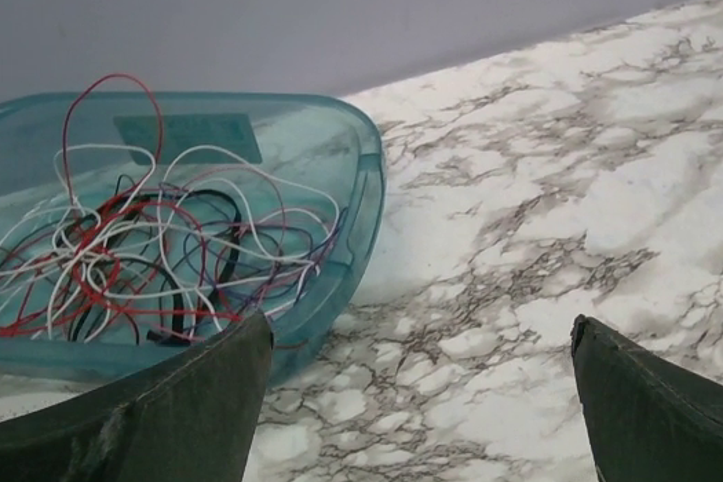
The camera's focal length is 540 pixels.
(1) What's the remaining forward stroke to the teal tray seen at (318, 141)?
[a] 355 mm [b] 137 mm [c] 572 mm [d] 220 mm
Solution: a
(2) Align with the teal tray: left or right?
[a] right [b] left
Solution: b
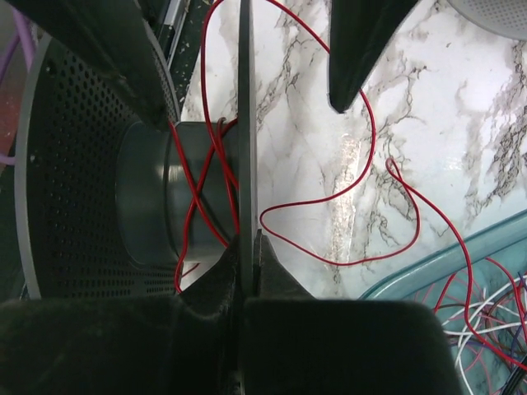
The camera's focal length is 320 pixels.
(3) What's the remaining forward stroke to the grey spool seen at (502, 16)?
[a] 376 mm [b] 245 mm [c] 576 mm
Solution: b
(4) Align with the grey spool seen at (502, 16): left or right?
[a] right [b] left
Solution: a
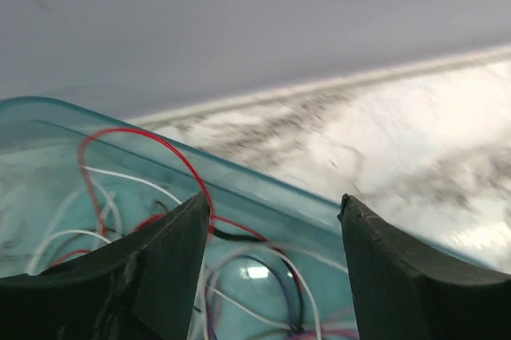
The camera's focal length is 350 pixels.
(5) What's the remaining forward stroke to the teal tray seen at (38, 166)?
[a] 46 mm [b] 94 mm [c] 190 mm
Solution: b
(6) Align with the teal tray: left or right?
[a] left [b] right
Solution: a
